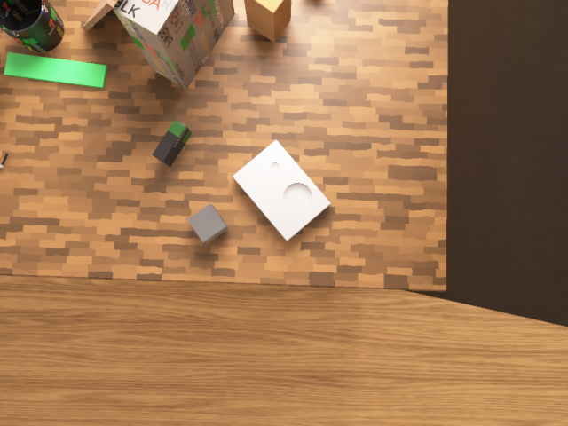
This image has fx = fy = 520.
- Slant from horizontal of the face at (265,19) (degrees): 90 deg
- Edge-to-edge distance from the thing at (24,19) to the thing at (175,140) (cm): 19.3 cm
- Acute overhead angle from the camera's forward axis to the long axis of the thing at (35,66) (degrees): 84 deg
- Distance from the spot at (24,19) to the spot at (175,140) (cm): 26.9 cm
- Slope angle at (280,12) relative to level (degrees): 90 deg
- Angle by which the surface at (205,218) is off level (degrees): 0 deg
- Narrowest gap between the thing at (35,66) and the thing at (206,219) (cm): 20.8 cm
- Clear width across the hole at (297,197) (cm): 3.6 cm
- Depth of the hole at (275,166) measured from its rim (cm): 0.3 cm
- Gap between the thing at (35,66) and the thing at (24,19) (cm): 0.6 cm
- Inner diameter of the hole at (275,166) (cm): 1.1 cm
